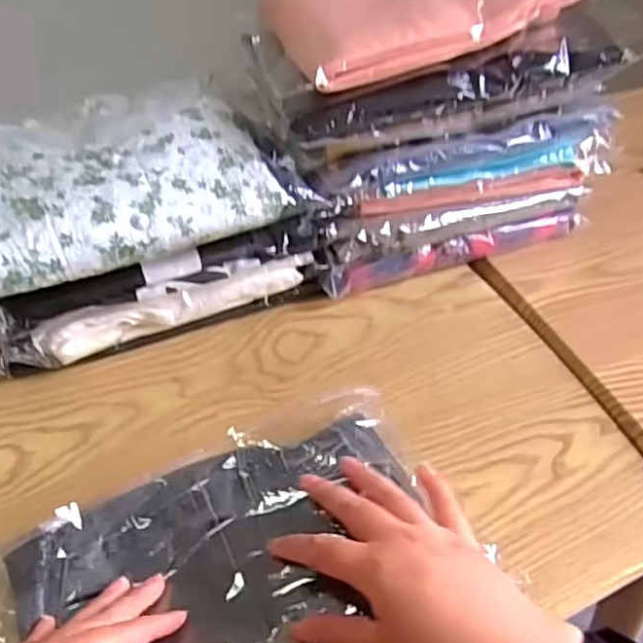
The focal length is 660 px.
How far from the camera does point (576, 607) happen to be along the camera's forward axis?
1.263 ft

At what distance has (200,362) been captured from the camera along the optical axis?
0.539m

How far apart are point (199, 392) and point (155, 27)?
47.59 inches

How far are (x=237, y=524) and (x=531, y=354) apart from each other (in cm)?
29.1

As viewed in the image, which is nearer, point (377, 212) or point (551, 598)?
point (551, 598)

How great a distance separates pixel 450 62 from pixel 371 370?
242 mm

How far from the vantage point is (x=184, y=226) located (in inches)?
18.66

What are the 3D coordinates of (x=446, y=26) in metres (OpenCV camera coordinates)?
(0.091, -0.213, 0.501)

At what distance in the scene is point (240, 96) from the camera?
1.986 ft

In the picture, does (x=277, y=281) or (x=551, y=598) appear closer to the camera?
(x=551, y=598)

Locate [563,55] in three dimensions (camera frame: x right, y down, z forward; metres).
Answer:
(0.192, -0.208, 0.541)

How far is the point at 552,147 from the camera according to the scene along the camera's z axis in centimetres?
57.1

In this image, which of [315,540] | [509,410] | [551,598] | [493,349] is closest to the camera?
[315,540]

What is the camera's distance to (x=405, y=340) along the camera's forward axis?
0.562 metres

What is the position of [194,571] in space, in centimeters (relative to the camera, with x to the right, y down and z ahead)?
(-7.6, 14.8, 37.8)

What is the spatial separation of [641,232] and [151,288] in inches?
18.73

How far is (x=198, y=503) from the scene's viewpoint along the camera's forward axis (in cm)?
40.3

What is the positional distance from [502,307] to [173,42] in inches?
47.00

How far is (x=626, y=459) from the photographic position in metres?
0.468

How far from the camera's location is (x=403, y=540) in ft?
1.082

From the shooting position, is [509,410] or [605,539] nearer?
[605,539]

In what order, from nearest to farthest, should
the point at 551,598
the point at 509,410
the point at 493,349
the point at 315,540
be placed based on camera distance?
the point at 315,540 → the point at 551,598 → the point at 509,410 → the point at 493,349

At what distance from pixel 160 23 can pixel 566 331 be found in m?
1.245
